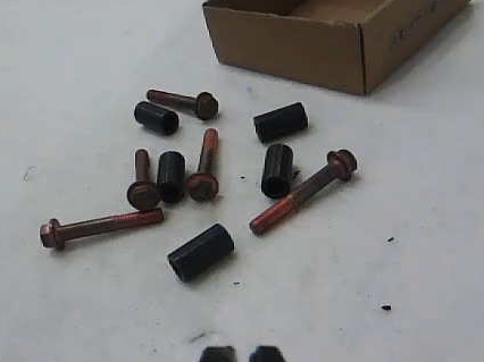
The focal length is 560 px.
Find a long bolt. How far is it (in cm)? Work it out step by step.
Pixel: (342, 162)
Opposite edges: (261, 234), (352, 154)
Size in pixels = sqrt((352 - 261)**2 + (234 - 154)**2) = 121 px
Physical size ~ 7.4 cm
Distance = focal length * physical size / size in pixels = 560 * 7.4 / 121 = 34.2 cm
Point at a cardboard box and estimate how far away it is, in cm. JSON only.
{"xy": [332, 40], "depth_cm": 38.2}
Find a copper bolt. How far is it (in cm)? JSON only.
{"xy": [203, 185], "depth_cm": 34.3}
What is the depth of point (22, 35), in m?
0.625
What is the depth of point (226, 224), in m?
0.335
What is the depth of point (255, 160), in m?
0.373
